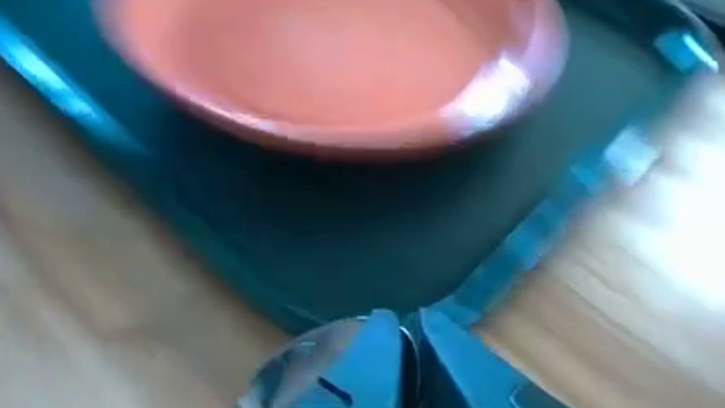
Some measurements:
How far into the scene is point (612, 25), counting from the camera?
39.5 cm.

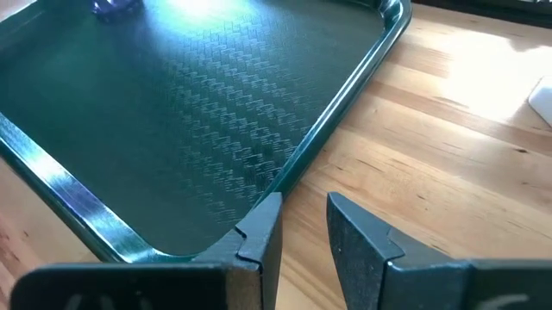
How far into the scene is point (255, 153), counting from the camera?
22.5 cm.

